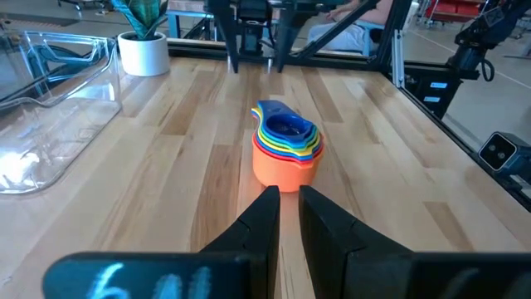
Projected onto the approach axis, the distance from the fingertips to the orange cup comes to 17.1 cm.
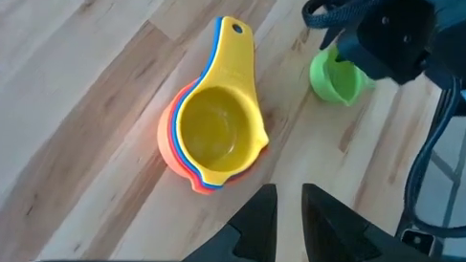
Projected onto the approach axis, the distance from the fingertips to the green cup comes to 27.8 cm.
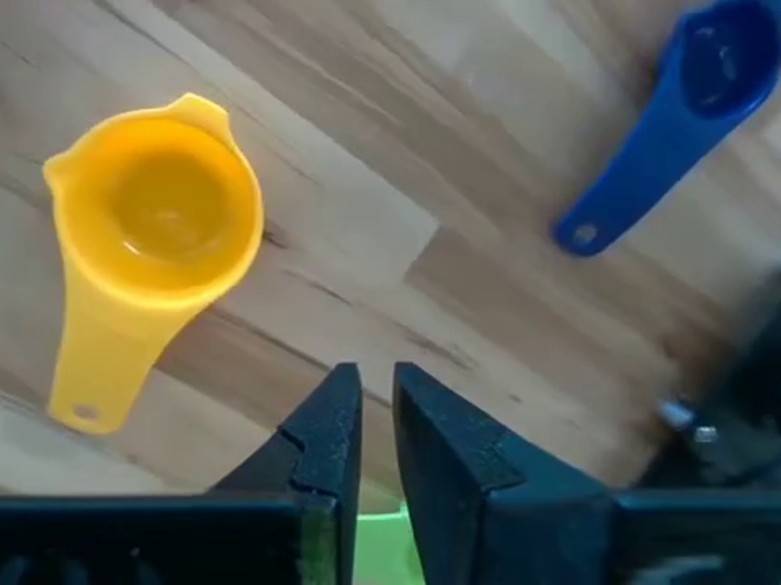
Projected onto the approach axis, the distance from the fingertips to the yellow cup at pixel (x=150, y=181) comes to 11.7 cm.
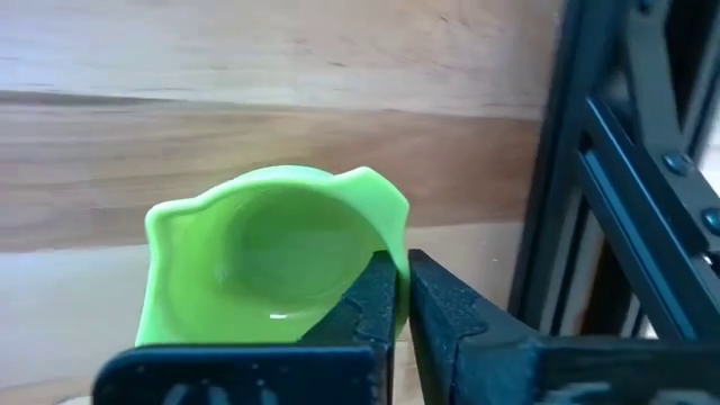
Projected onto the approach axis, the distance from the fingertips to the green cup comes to 1.5 cm.
